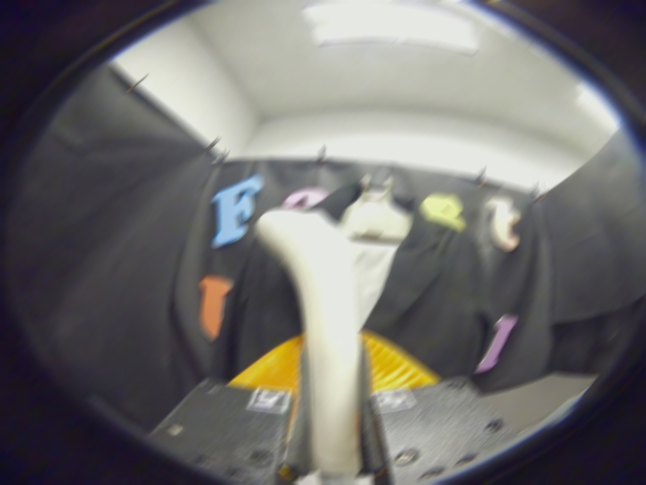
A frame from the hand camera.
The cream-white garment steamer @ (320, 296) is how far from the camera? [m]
0.118

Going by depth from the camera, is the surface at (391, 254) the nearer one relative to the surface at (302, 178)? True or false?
True

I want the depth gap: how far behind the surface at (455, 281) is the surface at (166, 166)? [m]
0.391

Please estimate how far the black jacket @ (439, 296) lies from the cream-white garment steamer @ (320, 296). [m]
0.220

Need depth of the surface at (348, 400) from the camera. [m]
0.079

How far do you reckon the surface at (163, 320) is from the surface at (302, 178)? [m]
0.952

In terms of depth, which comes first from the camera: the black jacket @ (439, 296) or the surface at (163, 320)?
black jacket @ (439, 296)

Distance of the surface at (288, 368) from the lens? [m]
0.087

